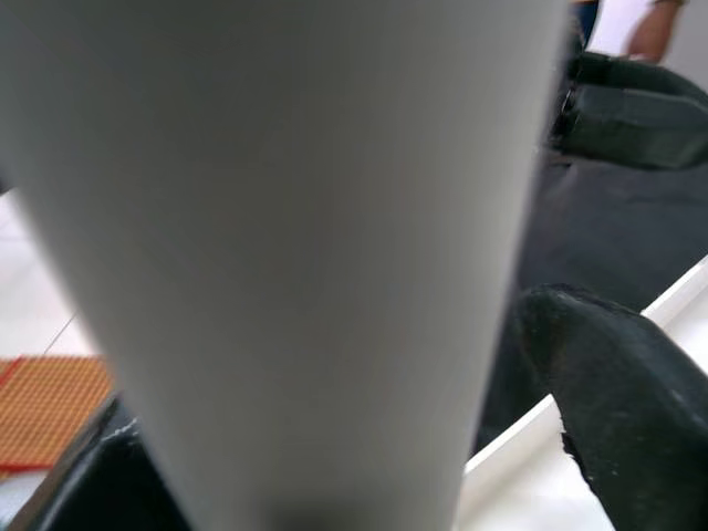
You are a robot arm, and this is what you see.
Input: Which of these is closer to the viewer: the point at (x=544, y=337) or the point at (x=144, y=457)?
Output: point at (x=144, y=457)
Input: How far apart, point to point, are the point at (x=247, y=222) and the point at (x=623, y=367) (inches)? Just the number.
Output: 2.3
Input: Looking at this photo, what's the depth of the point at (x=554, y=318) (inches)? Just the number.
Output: 3.3
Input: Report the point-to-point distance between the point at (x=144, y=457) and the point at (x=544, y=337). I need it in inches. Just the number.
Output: 2.7
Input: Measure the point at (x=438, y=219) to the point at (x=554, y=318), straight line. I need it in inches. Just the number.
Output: 2.0
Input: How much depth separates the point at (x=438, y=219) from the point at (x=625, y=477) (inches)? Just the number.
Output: 0.9
